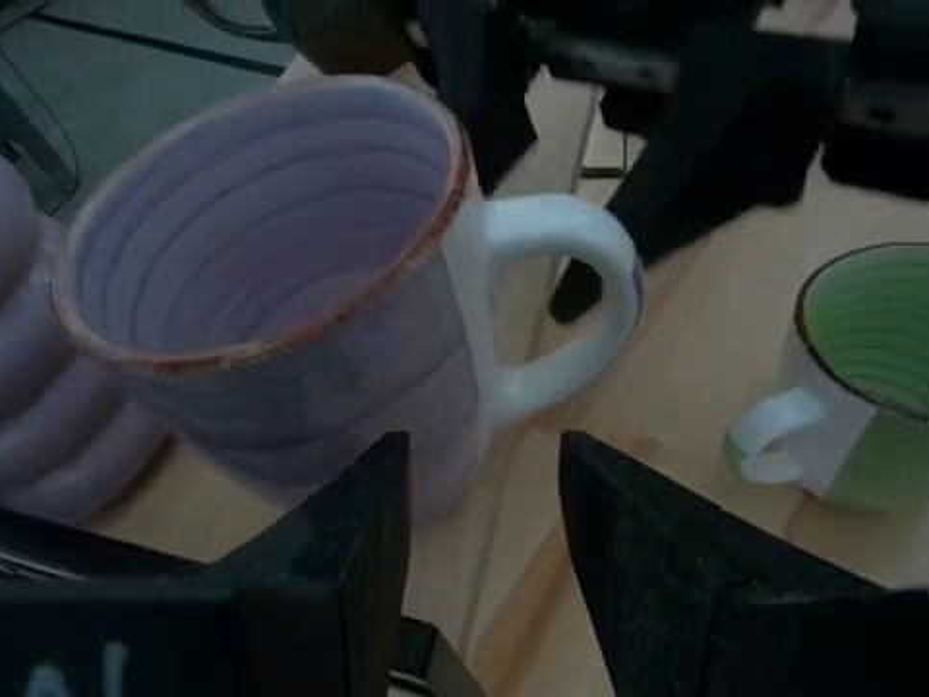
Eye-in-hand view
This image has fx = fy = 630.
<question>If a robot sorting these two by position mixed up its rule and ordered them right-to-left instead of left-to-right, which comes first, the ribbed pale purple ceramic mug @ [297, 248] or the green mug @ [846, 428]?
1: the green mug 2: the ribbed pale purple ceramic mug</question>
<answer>1</answer>
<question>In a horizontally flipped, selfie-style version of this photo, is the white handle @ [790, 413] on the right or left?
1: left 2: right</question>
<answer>1</answer>
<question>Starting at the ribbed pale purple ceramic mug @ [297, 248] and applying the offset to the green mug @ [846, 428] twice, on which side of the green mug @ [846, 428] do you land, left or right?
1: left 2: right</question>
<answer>2</answer>
